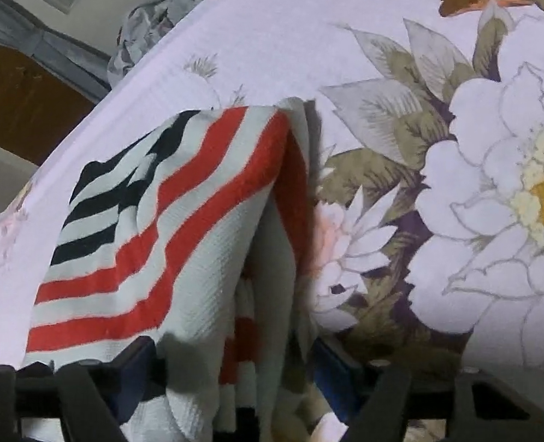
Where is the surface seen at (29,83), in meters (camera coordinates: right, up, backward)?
(-1.352, 0.815, -1.922)

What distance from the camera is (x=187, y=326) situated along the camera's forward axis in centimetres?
13.1

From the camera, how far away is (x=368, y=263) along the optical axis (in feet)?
0.509

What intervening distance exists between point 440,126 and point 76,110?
2376 millimetres

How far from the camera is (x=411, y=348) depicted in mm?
129

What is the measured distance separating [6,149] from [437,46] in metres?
2.933

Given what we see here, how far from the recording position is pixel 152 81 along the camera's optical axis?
1.337 feet

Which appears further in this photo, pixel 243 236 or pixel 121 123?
pixel 121 123

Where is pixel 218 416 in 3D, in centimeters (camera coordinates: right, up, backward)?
(-1.7, -6.4, -12.2)

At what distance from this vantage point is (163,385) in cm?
12.4

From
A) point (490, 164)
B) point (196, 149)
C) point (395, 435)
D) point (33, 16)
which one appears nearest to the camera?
point (395, 435)

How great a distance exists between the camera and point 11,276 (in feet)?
1.802

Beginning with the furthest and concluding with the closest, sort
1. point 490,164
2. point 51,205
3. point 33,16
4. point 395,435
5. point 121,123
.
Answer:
point 33,16 → point 51,205 → point 121,123 → point 490,164 → point 395,435

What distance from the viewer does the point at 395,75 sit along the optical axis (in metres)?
0.181

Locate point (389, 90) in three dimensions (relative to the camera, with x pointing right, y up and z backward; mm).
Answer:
(56, 62, -181)

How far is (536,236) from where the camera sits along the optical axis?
0.366 feet

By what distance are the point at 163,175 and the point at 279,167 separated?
0.218 feet

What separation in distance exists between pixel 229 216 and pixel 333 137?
3.01 inches

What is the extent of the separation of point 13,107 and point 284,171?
253.9 centimetres

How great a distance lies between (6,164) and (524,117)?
3048 millimetres

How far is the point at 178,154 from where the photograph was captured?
0.204m

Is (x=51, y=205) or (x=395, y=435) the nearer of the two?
(x=395, y=435)

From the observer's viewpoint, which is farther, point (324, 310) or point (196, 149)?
point (196, 149)
